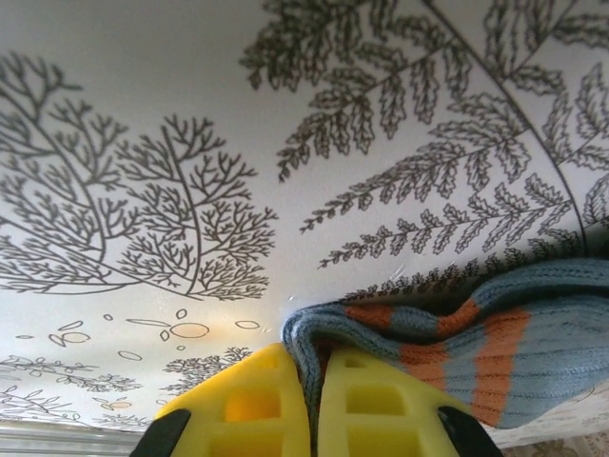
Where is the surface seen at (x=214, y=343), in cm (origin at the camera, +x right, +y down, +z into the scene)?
(-2.5, 3.0, 9.8)

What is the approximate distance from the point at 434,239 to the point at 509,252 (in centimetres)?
2.0

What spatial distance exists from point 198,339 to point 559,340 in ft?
0.293

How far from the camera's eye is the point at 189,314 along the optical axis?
83 mm

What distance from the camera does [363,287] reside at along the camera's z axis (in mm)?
82

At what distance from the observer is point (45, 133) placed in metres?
0.042

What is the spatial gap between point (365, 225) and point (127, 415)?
0.461 ft

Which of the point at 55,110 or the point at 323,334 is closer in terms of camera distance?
the point at 55,110

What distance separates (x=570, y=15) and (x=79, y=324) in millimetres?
98

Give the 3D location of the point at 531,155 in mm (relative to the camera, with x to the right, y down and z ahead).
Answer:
(33, -11, 54)

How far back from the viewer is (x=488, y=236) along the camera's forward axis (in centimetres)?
7.1

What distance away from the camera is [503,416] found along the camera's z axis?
0.366ft

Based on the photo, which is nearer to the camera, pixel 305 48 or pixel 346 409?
pixel 305 48

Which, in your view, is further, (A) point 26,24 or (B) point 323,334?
(B) point 323,334

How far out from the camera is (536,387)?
4.01 inches

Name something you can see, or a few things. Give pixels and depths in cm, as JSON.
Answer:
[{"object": "teal-grey striped sock", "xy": [495, 333], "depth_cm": 8.8}]

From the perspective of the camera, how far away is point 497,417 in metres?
0.112

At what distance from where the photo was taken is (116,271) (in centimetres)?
6.6
